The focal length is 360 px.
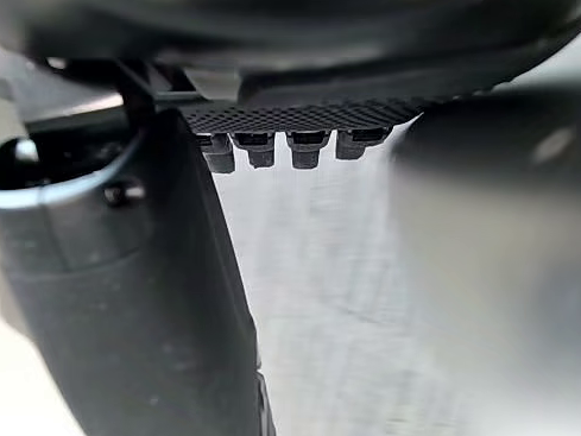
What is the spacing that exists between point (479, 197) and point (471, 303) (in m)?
0.041

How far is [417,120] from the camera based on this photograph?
147mm

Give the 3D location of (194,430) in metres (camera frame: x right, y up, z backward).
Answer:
(-0.019, -0.042, -0.069)

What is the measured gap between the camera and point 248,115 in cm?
7.6

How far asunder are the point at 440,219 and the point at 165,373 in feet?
0.384

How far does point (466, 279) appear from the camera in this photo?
137 millimetres

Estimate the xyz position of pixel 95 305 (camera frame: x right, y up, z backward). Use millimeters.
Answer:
(-30, -14, -54)

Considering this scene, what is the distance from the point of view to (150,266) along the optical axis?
5.5 cm

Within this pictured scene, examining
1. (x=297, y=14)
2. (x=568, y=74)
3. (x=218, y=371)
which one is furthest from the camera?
(x=568, y=74)

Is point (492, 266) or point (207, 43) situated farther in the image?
point (492, 266)

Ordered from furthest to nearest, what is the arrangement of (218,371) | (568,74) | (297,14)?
(568,74) > (218,371) > (297,14)

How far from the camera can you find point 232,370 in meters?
0.071

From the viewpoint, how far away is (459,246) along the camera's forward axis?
137 millimetres

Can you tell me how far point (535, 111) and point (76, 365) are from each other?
13.8 centimetres

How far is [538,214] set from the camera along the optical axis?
11.5 centimetres

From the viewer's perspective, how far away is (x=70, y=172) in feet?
0.174

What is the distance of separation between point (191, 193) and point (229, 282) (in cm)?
2.1

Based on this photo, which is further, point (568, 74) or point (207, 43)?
point (568, 74)

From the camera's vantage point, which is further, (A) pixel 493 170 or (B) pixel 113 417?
(A) pixel 493 170

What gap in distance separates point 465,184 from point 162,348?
0.115 meters

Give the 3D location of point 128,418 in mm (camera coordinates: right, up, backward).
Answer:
(-30, -37, -64)

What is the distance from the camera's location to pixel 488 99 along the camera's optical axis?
0.411 ft

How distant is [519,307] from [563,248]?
0.024 meters
